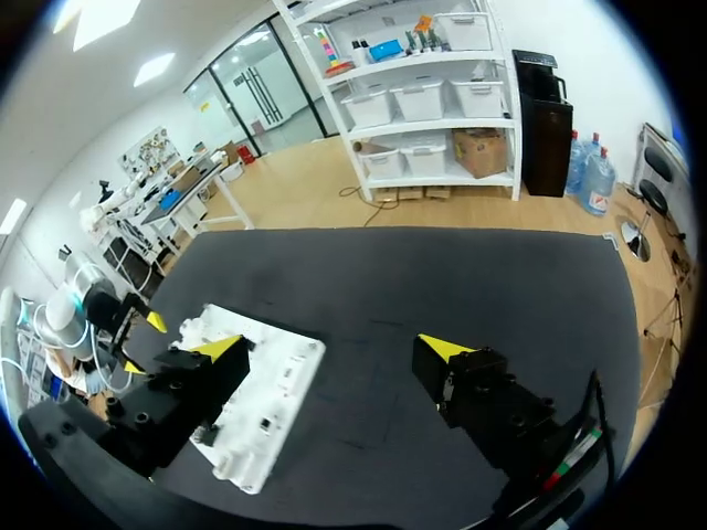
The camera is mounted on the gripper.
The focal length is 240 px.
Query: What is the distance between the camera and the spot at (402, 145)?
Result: 1.37 meters
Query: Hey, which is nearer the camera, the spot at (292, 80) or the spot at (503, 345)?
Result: The spot at (503, 345)
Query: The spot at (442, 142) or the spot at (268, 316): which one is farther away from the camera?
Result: The spot at (442, 142)
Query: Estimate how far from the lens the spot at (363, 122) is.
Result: 1.29 meters
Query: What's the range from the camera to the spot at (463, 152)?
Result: 1.22 meters
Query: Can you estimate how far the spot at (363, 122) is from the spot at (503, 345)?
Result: 1.45 meters
